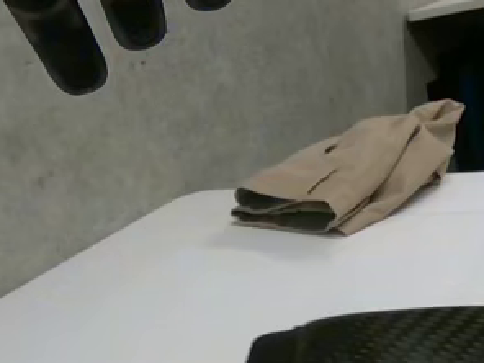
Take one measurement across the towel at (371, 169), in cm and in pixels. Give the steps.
Physical size ≈ 25.3 cm
Endpoints: (261, 225), (454, 128)
Size in the image = √((454 - 261)² + (225 - 128)²) = 216 px
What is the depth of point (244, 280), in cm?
62.7
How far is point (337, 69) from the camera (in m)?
1.436
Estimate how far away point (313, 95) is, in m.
1.349
